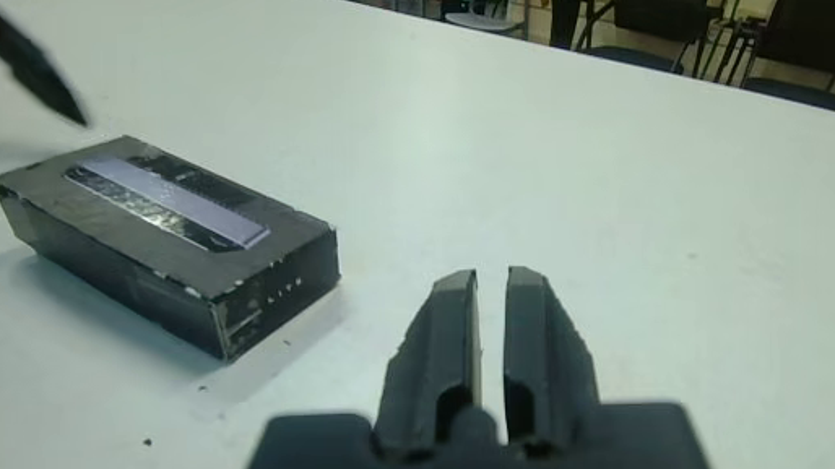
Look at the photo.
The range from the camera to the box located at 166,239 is 15.9cm.
